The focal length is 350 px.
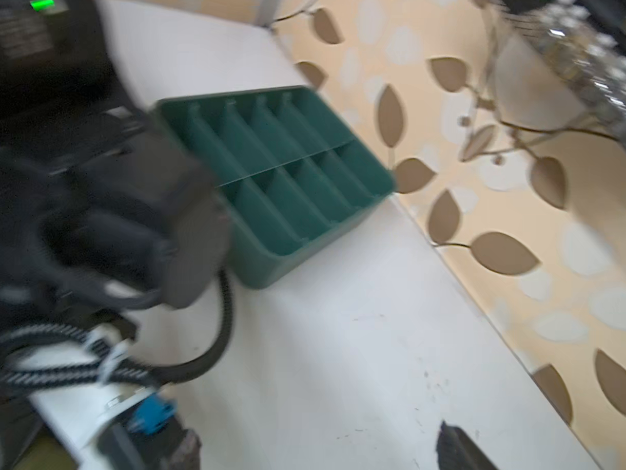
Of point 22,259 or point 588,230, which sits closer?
point 22,259

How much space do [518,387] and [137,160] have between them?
62.9 centimetres

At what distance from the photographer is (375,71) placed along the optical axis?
2.353ft

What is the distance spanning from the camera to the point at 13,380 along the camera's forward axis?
0.540 feet

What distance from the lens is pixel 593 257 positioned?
1.682 ft

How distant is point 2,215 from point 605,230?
0.67 m

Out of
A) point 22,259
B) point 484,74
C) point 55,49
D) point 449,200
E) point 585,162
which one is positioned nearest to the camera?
point 55,49

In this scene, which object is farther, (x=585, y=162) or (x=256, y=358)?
(x=585, y=162)

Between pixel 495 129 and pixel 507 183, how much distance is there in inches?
3.41

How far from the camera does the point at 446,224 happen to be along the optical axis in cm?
66.9

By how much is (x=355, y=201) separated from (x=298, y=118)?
6.12 inches

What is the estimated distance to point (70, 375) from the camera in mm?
164

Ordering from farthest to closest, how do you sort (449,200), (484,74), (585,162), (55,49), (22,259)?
(449,200)
(484,74)
(585,162)
(22,259)
(55,49)

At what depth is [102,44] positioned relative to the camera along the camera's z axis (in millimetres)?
166

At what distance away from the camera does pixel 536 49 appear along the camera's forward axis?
394 mm

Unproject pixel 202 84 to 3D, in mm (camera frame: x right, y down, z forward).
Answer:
(-191, -243, 617)

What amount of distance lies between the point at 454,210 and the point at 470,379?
0.29 meters

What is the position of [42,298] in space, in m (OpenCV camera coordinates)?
(-0.139, 0.031, 0.180)

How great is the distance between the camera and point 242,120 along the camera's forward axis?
0.53 metres

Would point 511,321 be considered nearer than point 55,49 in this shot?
No

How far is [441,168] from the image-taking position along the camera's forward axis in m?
0.66

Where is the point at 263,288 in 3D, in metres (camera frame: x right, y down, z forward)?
(-0.060, 0.063, 0.426)

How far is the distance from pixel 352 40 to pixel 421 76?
0.601 ft
